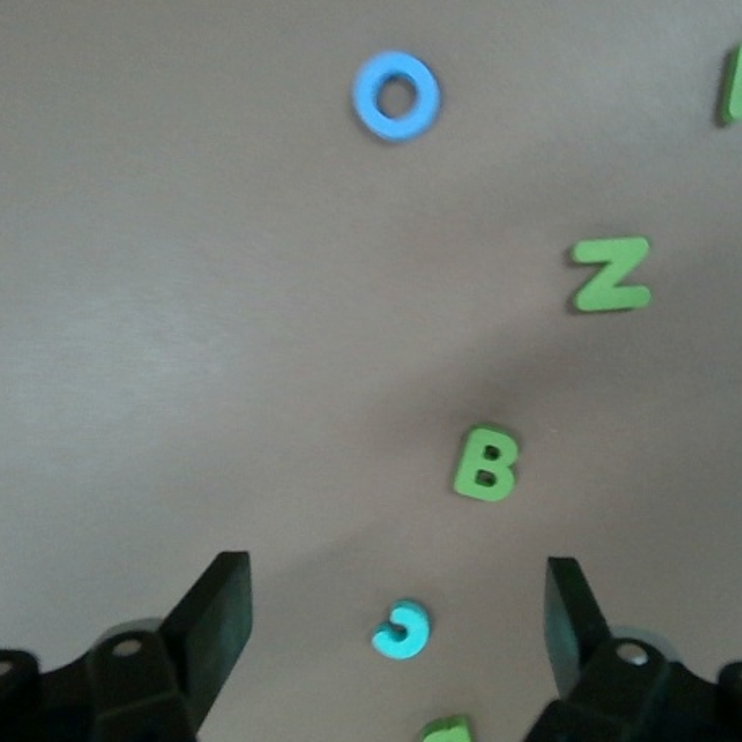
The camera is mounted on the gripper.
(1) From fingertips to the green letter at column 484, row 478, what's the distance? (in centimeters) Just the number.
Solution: 12.8
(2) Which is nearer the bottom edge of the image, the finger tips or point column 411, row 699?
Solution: point column 411, row 699
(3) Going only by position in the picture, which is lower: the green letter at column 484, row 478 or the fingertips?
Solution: the fingertips
